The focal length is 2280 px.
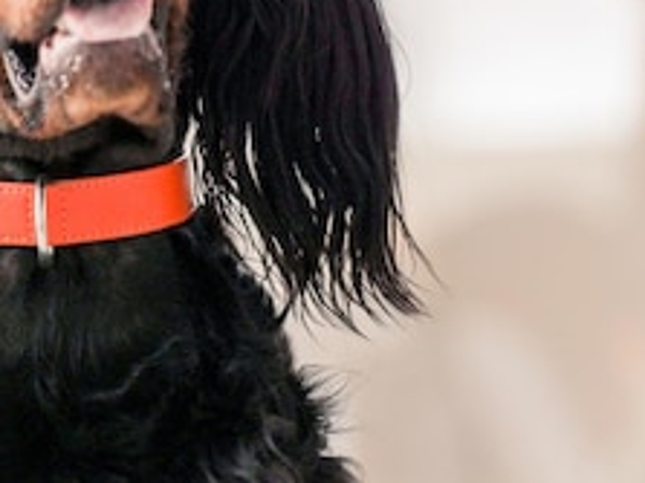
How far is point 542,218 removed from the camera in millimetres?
3696

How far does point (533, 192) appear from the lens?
12.1 ft

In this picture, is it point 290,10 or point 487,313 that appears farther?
point 487,313

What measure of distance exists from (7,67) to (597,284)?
8.19ft

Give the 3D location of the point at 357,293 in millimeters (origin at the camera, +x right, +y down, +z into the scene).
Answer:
(22, 33, 1456)

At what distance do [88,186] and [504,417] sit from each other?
245cm

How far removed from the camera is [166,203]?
133 centimetres

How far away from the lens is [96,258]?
1331mm

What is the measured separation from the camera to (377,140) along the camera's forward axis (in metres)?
1.44

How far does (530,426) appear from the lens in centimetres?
371

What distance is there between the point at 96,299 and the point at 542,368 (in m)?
2.41

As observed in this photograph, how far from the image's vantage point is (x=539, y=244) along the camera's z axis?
370 cm

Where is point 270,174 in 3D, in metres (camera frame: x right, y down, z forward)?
(-0.03, -0.04, 1.41)

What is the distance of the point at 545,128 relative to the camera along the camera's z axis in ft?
12.1

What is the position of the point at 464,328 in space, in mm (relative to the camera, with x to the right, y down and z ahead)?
(226, 138, 3678)

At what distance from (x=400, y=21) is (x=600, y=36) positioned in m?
0.33

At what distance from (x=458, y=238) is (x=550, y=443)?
36 centimetres

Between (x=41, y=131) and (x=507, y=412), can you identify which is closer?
(x=41, y=131)

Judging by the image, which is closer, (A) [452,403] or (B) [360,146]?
(B) [360,146]

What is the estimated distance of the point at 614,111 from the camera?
3666mm
